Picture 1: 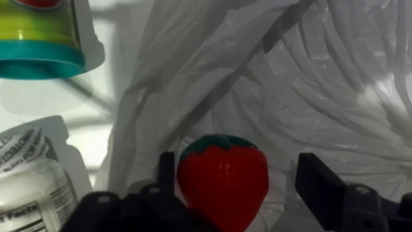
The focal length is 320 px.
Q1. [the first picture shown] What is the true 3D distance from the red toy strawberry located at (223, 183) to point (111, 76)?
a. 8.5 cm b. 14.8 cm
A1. a. 8.5 cm

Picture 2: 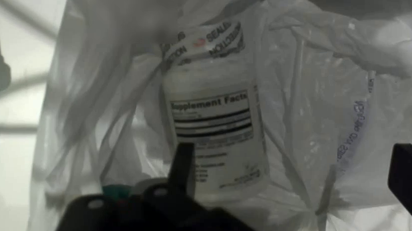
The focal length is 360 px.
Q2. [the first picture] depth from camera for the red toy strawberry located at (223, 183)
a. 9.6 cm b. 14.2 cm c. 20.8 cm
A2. b. 14.2 cm

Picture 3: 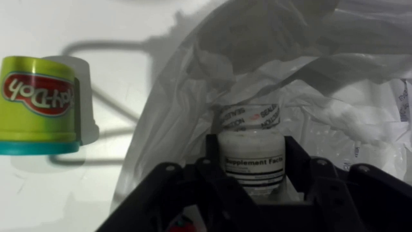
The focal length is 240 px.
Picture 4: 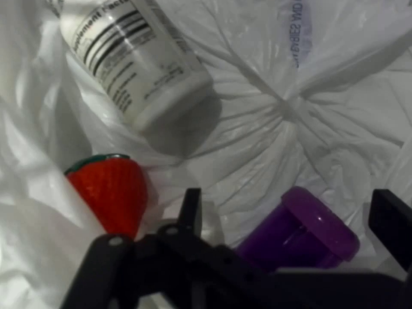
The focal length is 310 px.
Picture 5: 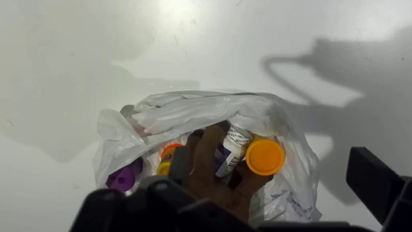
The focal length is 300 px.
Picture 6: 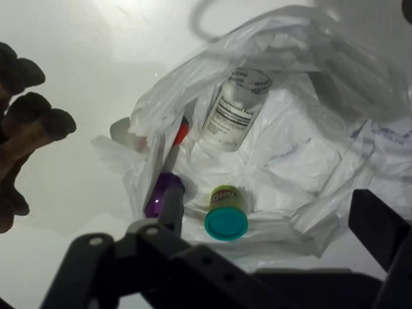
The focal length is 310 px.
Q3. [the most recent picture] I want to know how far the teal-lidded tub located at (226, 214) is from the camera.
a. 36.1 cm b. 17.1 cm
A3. a. 36.1 cm

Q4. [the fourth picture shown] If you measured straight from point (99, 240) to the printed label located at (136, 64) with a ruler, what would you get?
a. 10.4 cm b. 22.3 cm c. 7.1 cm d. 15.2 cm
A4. c. 7.1 cm

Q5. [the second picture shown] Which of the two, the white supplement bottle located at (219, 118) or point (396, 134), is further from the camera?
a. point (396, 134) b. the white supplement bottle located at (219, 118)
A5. a. point (396, 134)

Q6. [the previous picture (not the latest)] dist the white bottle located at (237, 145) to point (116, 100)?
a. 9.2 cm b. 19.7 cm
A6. b. 19.7 cm

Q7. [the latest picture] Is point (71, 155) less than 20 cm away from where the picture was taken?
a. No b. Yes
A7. a. No

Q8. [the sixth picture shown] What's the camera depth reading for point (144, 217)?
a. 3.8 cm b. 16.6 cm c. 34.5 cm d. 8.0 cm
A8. c. 34.5 cm

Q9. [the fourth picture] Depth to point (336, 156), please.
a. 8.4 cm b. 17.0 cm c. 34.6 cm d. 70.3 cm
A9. b. 17.0 cm

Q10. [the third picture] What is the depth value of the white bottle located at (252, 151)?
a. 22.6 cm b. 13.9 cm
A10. b. 13.9 cm

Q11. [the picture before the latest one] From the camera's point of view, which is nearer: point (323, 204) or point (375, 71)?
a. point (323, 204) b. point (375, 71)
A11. b. point (375, 71)

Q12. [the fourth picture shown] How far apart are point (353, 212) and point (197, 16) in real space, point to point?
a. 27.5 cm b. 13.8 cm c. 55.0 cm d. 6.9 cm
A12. b. 13.8 cm

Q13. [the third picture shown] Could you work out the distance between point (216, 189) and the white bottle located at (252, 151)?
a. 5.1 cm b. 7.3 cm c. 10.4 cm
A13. a. 5.1 cm

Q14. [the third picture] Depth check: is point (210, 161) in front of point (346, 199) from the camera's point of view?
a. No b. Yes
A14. a. No

